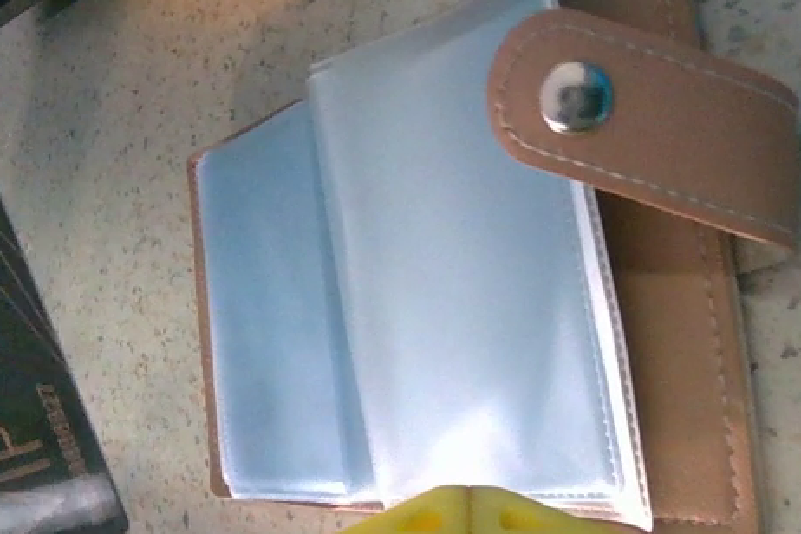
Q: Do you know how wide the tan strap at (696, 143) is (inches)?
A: About 0.9 inches, judging by the image.
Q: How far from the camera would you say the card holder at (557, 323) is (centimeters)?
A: Its depth is about 11.4 centimeters.
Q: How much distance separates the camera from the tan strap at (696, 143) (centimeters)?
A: Somewhere near 9.1 centimeters.
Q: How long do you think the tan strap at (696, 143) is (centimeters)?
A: It measures roughly 4.5 centimeters.
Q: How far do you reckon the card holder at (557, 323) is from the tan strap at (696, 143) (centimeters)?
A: Around 3.8 centimeters, point to point.
